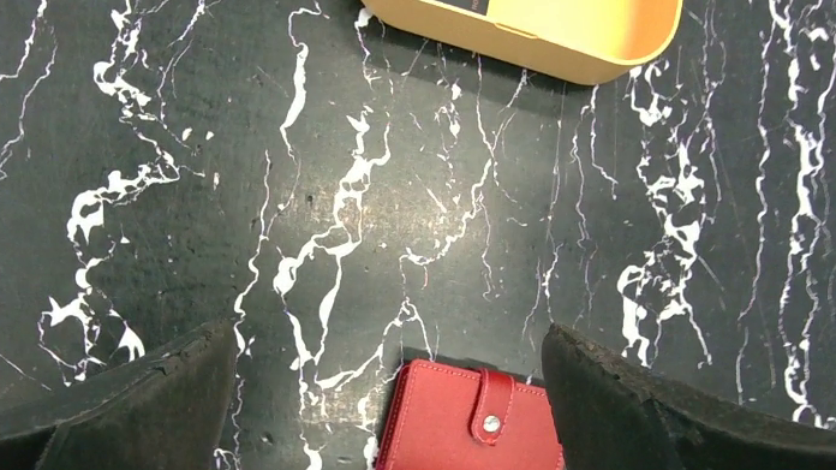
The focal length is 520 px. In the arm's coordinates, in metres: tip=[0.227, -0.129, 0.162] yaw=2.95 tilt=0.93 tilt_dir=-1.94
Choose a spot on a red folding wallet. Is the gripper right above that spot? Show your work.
Red folding wallet: pixel (470, 456)
Where the gripper would land: (330, 311)
Error right in the image ≈ 0.075 m
Error up in the image ≈ -0.080 m
Image right, in the arm's axes = (cos(yaw), sin(yaw)) = (cos(2.95), sin(2.95)) = (-0.982, 0.190)
Image up, in the arm's axes = (-sin(yaw), cos(yaw)) = (-0.190, -0.982)
Move = error right × image right + error up × image up = 0.075 × (-0.982, 0.190) + (-0.080) × (-0.190, -0.982) = (-0.058, 0.093) m
Target = tip + move = (0.227, -0.129) + (-0.058, 0.093) = (0.169, -0.036) m
Length of the move = √((-0.058)² + 0.093²) = 0.110 m
Lined up (within 0.02 m)? 0.110 ≥ 0.02, so no
